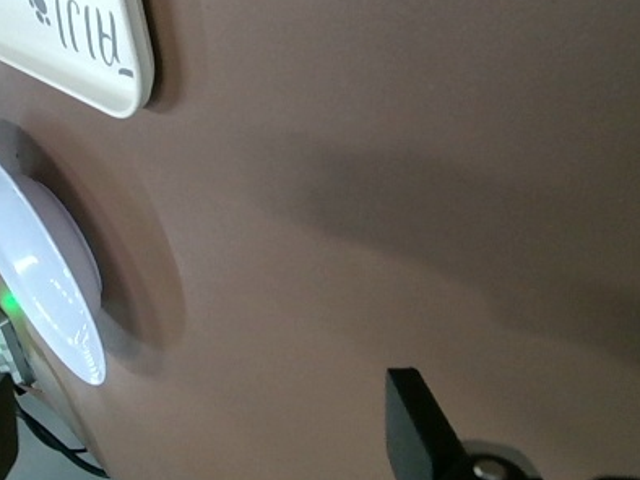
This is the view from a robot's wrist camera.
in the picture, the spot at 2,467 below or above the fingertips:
below
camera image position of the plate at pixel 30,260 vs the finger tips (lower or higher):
higher
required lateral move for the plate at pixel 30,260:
left
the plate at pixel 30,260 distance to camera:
0.549 m
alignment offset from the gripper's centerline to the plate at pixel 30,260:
left 0.173 m / down 0.081 m
